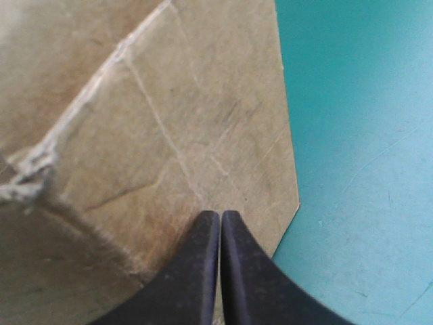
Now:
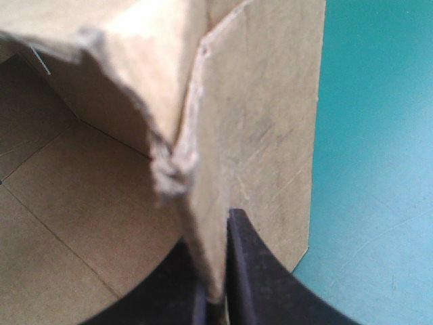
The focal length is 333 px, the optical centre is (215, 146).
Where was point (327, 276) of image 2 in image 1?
[330, 201]
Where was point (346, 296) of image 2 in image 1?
[349, 215]
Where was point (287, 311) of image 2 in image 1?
on the gripper
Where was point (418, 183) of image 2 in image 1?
[401, 110]
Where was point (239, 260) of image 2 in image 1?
on the gripper
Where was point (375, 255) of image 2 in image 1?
[371, 176]
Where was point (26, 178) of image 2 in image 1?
hidden
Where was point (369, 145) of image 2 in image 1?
[353, 86]
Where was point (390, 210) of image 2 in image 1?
[379, 137]
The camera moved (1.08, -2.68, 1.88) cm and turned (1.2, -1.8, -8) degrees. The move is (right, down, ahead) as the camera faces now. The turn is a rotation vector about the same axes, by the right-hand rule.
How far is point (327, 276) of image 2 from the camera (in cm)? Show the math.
Same point in image 1: (330, 201)
Lens distortion: small
With the camera's turn undone = (330, 201) rotated by (-1.2, 1.8, 8) degrees = (333, 225)
Disparity in y = 225 − 276 = -51 px
Pixels from centre = 225 − 146 = 79 px
Depth = (focal length × move down − pixels from centre × move ahead) / disparity = (333 × (-2.68) − 79 × 1.88) / (-51) = (-892.44 − 148.52) / (-51) = -1040.96 / (-51) = 20.4 cm
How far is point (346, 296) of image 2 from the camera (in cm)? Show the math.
Same point in image 1: (349, 215)
Lens distortion: small
With the camera's turn undone = (349, 215) rotated by (-1.2, 1.8, 8) degrees = (350, 242)
Disparity in y = 242 − 296 = -54 px
Pixels from centre = 242 − 146 = 96 px
Depth = (focal length × move down − pixels from centre × move ahead) / disparity = (333 × (-2.68) − 96 × 1.88) / (-54) = (-892.44 − 180.48) / (-54) = -1072.92 / (-54) = 19.9 cm
